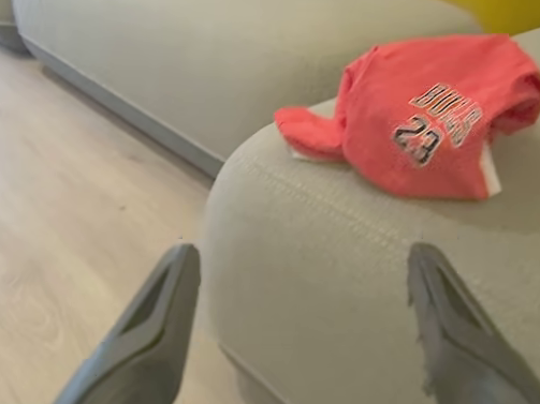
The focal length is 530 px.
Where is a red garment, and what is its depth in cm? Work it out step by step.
Location: (436, 91)
Opposite edges: (411, 41), (411, 196)
Apparent span = 196 − 41 = 155 px
Real span ≈ 11.7 cm
Depth = focal length × real span / apparent span = 530 × 11.7 / 155 = 40.0 cm
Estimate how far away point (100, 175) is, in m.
1.068
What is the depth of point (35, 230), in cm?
90.5
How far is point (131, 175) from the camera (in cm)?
107.6
